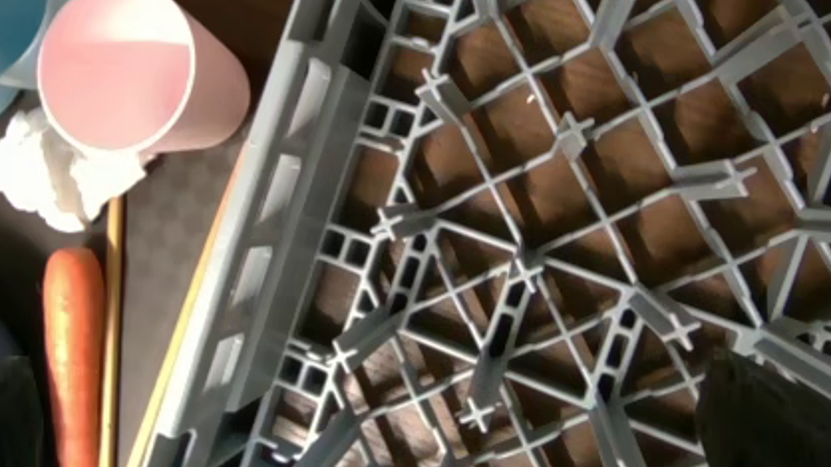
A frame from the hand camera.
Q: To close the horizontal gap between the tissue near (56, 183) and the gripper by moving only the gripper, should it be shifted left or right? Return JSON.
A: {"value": "left"}
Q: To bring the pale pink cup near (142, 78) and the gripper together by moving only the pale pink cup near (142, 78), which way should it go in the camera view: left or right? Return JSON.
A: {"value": "right"}
